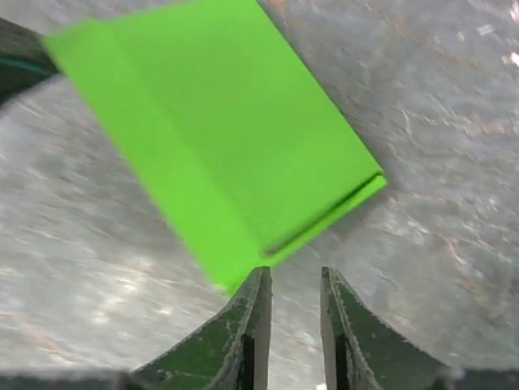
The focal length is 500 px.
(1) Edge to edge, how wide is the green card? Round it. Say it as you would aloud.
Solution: Five inches
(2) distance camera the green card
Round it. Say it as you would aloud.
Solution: Eight inches
